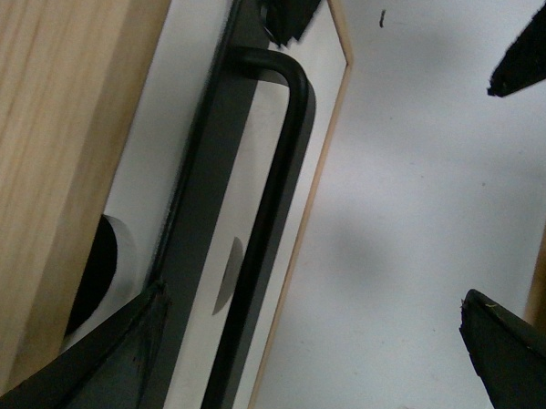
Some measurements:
Distance of the spot at (366, 222) from the lens, in centimeters? A rough figure will do. Return JSON.
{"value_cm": 26}
How far is the spot at (245, 71) from where the picture was taken, in centimeters? A rough figure will do. Return JSON.
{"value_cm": 13}
Please determine whether the spot at (367, 349) is closer to the camera than the spot at (23, 189). Return JSON.
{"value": false}
What depth does the camera see the spot at (283, 333) at, in centimeters? A rough figure will do. Return JSON.
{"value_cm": 27}
